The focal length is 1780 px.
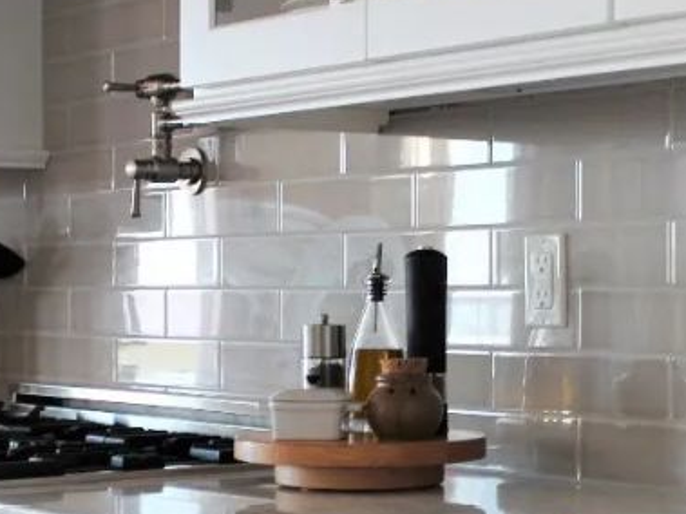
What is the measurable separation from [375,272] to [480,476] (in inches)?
11.6

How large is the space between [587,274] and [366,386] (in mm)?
309

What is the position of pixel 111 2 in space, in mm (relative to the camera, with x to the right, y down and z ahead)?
(-396, -435, 3049)

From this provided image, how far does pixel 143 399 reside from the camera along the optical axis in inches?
116

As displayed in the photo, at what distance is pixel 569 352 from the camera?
224 centimetres

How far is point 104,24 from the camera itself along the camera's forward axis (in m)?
3.07

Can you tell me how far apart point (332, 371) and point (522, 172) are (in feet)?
1.16

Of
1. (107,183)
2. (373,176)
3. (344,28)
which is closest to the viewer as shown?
(344,28)

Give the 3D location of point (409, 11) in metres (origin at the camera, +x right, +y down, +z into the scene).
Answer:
(0.07, -0.27, 1.98)

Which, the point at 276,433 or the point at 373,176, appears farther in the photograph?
the point at 373,176

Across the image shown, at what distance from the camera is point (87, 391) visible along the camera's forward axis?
3.06 metres

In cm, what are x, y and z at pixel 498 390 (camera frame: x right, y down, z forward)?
(20, 17, 233)

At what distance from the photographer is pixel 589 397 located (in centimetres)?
222

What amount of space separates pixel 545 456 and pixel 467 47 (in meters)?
0.60

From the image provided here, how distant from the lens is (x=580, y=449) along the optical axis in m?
2.22

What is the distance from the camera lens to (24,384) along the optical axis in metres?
3.27

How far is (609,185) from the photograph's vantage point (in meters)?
2.18

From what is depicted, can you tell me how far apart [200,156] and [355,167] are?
0.39 meters

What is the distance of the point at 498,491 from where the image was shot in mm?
2091

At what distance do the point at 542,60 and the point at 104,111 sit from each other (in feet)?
4.46

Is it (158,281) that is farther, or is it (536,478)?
(158,281)

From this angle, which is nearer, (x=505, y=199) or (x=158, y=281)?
(x=505, y=199)

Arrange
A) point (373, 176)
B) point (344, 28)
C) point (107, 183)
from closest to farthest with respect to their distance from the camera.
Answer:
point (344, 28)
point (373, 176)
point (107, 183)
